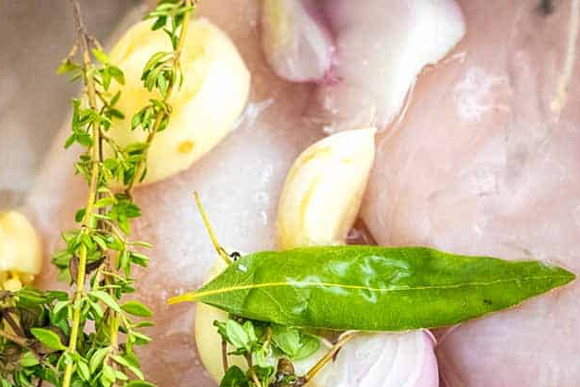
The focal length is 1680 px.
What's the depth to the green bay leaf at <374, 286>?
Approx. 38.5 centimeters

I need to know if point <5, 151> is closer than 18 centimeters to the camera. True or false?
False

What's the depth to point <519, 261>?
Approx. 40.0 centimeters

